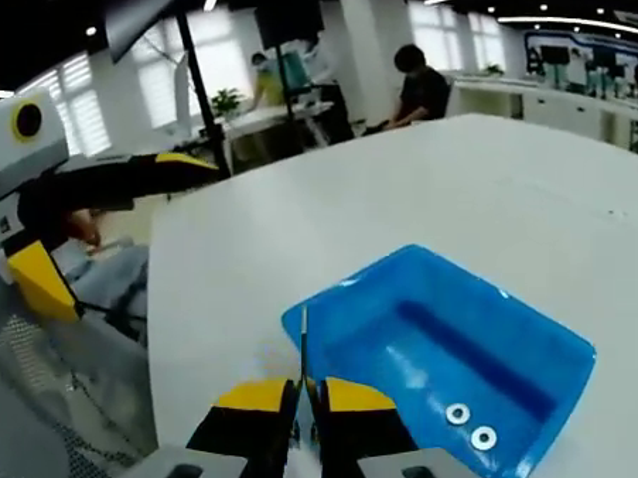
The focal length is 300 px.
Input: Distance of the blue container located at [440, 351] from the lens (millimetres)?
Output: roughly 194 mm
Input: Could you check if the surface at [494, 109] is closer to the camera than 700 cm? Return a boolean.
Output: true
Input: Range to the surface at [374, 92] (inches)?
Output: roughly 147 in
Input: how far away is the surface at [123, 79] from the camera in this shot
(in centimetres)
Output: roughly 297 cm
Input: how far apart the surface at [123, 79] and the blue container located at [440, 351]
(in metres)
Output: roughly 4.48 m
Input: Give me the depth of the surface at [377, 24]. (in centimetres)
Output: roughly 306 cm
